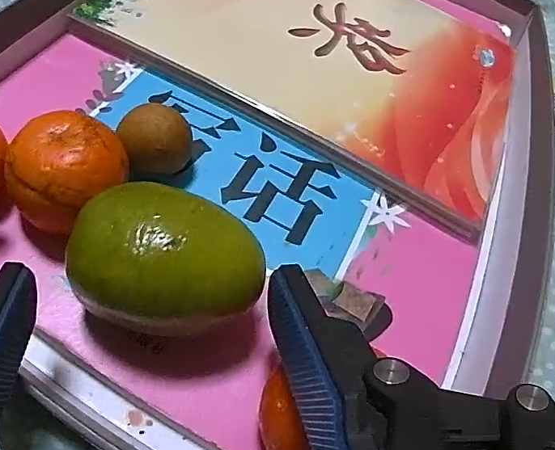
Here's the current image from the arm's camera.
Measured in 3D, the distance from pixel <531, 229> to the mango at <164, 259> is 14cm.
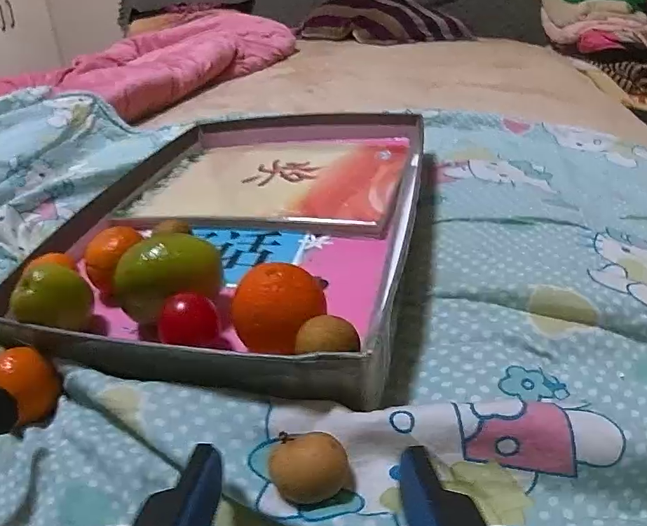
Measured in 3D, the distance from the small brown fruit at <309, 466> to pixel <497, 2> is 203cm.
